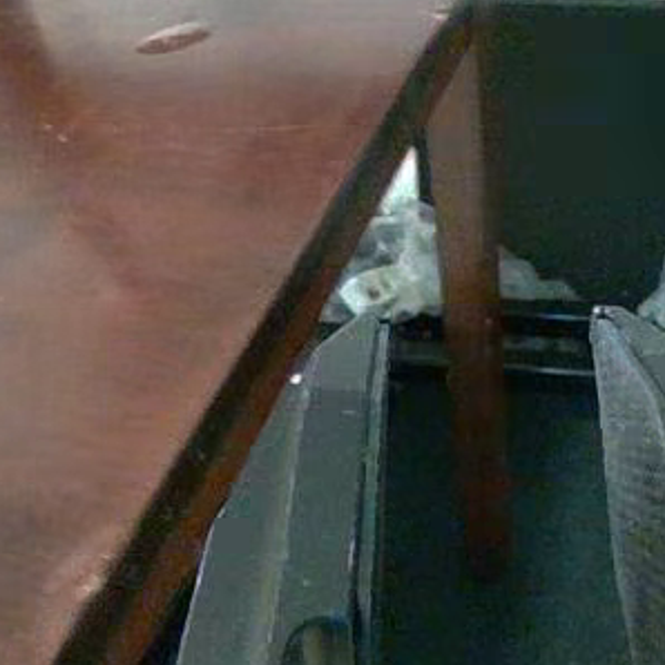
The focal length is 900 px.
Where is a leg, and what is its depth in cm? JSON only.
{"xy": [460, 164], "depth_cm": 63.5}
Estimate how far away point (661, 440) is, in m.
0.081
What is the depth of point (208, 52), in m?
0.478
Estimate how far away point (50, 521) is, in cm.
23.6
